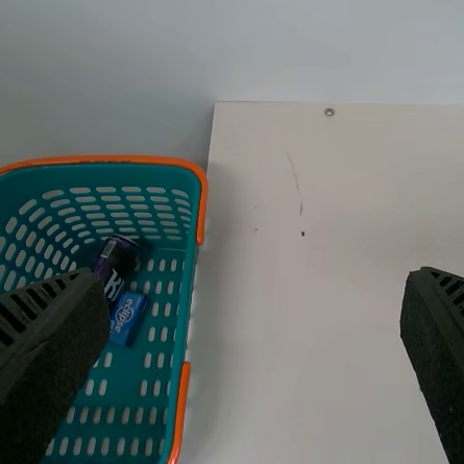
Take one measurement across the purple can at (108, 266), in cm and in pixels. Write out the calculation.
Actual span ≈ 5.0 cm
Endpoints: (95, 259), (128, 276)
Apparent span = √((128 − 95)² + (276 − 259)²) = 37 px
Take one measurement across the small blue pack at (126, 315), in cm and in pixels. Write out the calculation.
Actual span ≈ 7.3 cm
Endpoints: (117, 343), (134, 292)
Apparent span = √((134 − 117)² + (343 − 292)²) = 54 px
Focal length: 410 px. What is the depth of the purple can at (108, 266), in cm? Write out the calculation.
Distance = focal length × actual span / apparent span = 410 × 5.0 / 37 = 55.4 cm
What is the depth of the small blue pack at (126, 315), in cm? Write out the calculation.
Distance = focal length × actual span / apparent span = 410 × 7.3 / 54 = 55.4 cm
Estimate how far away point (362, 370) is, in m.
0.427
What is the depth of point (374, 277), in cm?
47.5
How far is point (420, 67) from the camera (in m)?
0.543
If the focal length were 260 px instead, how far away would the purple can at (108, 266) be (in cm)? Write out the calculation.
Distance = focal length × actual span / apparent span = 260 × 5.0 / 37 = 35.1 cm
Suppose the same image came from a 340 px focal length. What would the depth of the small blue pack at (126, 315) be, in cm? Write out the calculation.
Distance = focal length × actual span / apparent span = 340 × 7.3 / 54 = 46.0 cm
